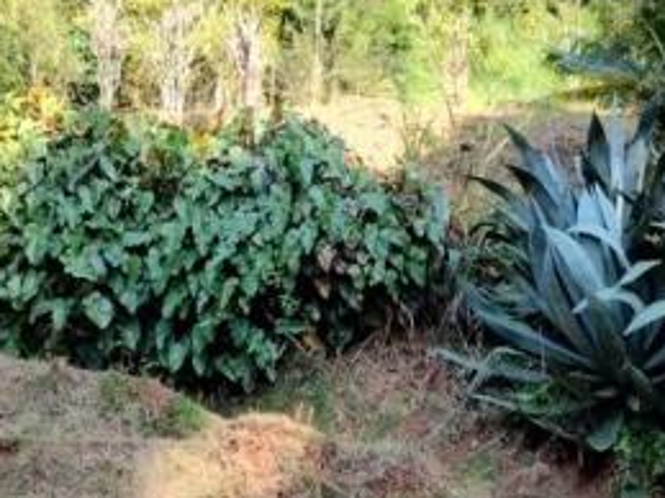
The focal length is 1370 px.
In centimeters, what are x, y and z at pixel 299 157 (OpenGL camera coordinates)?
(-14, 39, -598)

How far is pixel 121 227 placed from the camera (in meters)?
5.71

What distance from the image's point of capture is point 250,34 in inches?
358

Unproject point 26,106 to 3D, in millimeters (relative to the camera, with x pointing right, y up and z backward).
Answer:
(-1496, 696, -6838)

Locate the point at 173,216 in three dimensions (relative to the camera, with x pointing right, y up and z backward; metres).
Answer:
(-0.66, 0.13, -5.76)

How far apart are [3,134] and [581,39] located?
21.2 ft

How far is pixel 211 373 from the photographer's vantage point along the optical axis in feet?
18.3

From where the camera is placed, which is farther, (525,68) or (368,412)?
(525,68)

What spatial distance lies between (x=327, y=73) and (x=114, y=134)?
5.88 metres

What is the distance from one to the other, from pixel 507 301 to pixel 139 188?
5.34 feet

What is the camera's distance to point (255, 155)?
6.04 metres

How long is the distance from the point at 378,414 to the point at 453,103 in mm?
4501

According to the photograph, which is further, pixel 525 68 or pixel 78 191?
pixel 525 68

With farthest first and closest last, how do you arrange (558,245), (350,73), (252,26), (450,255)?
1. (350,73)
2. (252,26)
3. (450,255)
4. (558,245)

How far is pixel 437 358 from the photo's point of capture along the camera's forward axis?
5.73 metres

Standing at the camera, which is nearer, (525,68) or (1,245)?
(1,245)

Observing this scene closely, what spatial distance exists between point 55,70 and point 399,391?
6.74 meters

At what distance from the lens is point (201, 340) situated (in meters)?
5.50

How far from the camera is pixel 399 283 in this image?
5.91 metres

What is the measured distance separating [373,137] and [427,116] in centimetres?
64

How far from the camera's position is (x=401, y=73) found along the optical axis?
12.0 meters

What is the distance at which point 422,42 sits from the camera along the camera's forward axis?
1283 centimetres

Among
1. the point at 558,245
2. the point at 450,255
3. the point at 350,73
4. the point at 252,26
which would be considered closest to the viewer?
the point at 558,245
